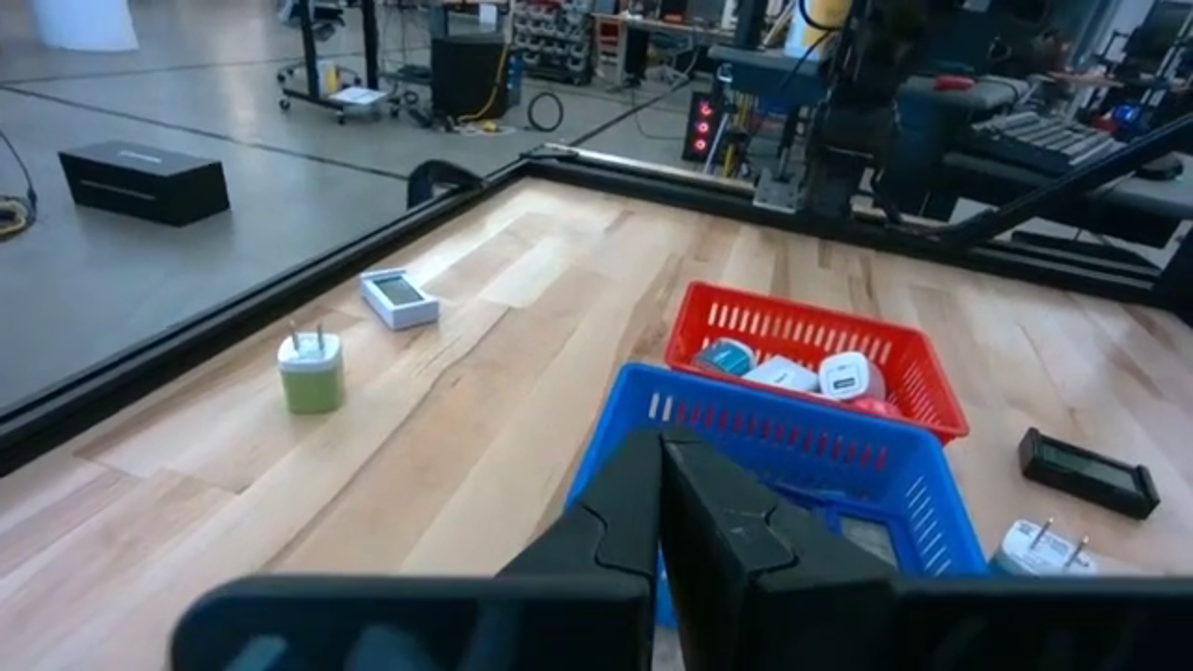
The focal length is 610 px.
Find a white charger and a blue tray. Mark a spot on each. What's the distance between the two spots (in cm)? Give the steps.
White charger: at (850, 381), depth ≈ 35.4 cm
Blue tray: at (854, 466), depth ≈ 29.6 cm
Gap across the image ≈ 4.4 cm
Depth gap = 35.4 − 29.6 = 5.8 cm
Distance = √(gap across the image² + depth gap²) = √(4.4² + 5.8²) = 7.3 cm
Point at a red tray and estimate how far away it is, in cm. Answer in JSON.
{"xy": [802, 332], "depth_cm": 39.2}
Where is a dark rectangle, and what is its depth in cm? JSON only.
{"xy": [146, 183], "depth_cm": 236.8}
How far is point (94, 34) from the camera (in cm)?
431.9
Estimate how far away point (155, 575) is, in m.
0.24
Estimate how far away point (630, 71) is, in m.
5.34
